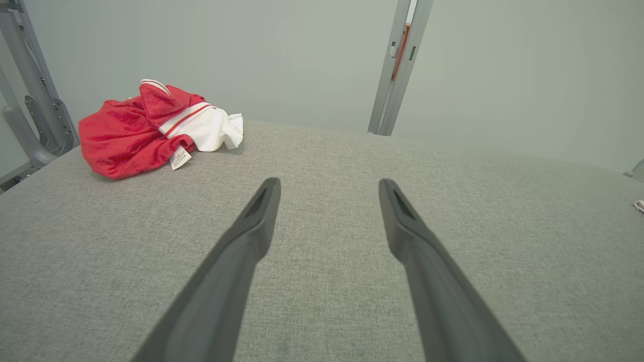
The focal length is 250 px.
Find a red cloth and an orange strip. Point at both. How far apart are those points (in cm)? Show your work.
Red cloth: pixel (126, 147), depth ≈ 27.0 cm
Orange strip: pixel (193, 113), depth ≈ 35.6 cm
Offset in the image plane ≈ 6.6 cm
Depth offset = 35.6 − 27.0 = 8.6 cm
Distance = √(offset in the image plane² + depth offset²) = √(6.6² + 8.6²) = 10.8 cm
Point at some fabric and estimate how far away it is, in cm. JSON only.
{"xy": [108, 240], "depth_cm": 20.4}
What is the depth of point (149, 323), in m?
0.160
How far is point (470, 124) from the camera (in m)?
0.748
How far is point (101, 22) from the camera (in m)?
0.611
